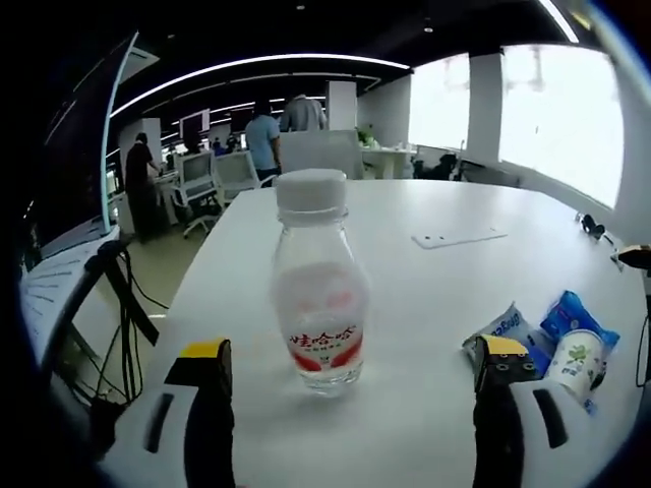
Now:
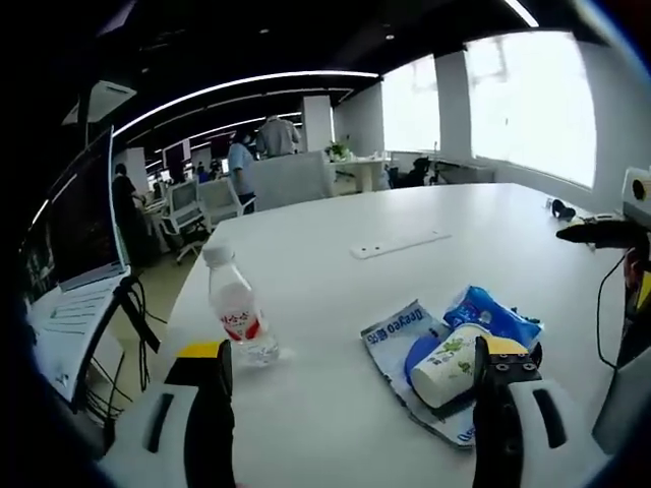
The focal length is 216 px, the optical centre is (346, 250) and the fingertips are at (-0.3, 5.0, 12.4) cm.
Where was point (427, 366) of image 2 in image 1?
[565, 377]
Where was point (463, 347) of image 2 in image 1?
[586, 355]
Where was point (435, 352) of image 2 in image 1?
[564, 361]
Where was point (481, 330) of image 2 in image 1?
[597, 338]
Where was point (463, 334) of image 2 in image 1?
[582, 342]
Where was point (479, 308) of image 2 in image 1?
[570, 316]
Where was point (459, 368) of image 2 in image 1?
[588, 376]
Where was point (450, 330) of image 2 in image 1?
[545, 338]
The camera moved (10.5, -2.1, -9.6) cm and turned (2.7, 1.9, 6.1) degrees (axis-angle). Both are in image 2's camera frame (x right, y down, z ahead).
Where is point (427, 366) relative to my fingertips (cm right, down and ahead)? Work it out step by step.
Match in image 1: (565, 377)
Lens distortion: too large to triangulate
Estimated depth ≈ 17.2 cm
Right of the camera ≈ 7.7 cm
Down from the camera ≈ 11.0 cm
Offset = (right, down, depth) - fingertips = (7.7, 11.0, 17.2) - (-0.3, 5.0, 12.4) = (8.0, 6.0, 4.8) cm
Between the fingers? no
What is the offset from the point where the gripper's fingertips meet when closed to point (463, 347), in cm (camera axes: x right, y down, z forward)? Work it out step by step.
Match in image 1: (586, 355)
Lens distortion: too large to triangulate
Estimated depth ≈ 17.5 cm
Right of the camera ≈ 11.6 cm
Down from the camera ≈ 9.6 cm
Offset = (right, down, depth) - fingertips = (11.6, 9.6, 17.5) - (-0.3, 5.0, 12.4) = (11.9, 4.6, 5.1) cm
Between the fingers? no
